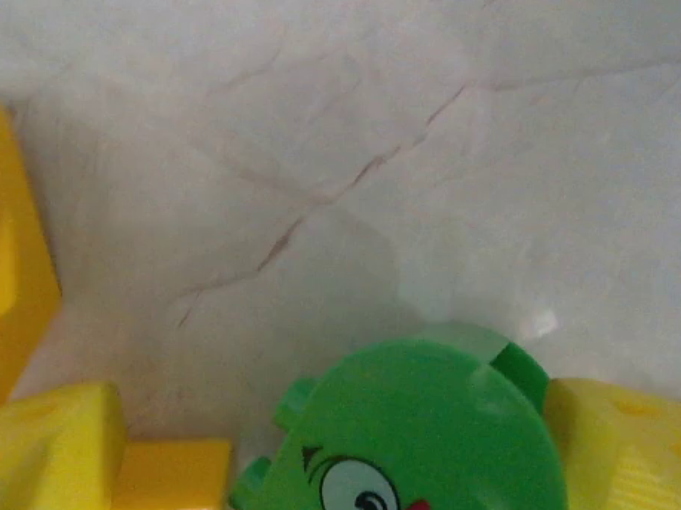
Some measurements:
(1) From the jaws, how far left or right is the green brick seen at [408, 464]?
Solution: 1.1 cm to the right.
